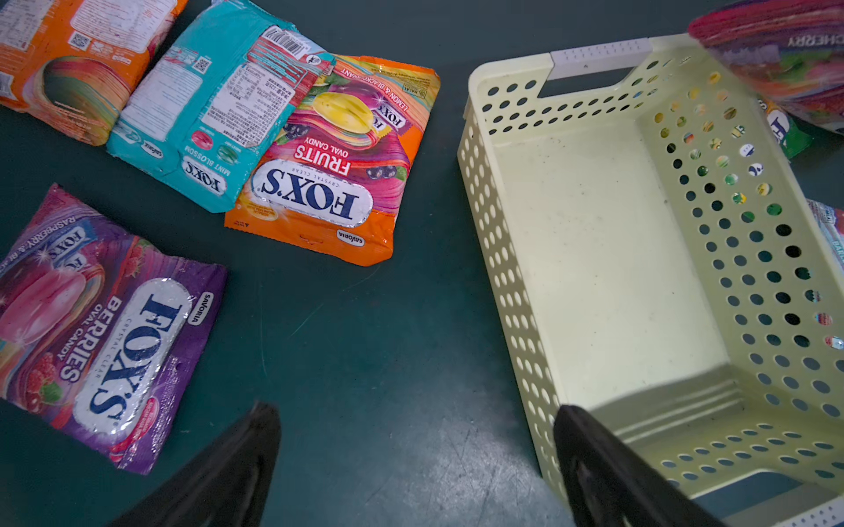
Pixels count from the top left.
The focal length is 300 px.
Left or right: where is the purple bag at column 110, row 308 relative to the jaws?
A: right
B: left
B
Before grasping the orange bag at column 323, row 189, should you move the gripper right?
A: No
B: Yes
A
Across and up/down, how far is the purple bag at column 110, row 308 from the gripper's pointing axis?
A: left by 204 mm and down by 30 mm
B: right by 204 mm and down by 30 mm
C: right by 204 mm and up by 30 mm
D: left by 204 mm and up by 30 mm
A
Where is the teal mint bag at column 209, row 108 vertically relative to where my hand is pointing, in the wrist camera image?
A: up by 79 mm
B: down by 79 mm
A
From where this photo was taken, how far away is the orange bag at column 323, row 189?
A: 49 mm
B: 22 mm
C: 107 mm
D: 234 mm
D
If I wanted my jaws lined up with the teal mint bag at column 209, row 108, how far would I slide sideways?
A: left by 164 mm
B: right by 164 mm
A
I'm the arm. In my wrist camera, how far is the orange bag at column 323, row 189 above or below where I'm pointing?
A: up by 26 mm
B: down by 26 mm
A
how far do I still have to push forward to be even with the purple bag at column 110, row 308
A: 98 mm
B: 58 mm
A
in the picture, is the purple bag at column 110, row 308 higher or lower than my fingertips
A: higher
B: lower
A
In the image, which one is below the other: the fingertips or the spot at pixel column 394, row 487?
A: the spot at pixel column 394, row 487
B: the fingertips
A
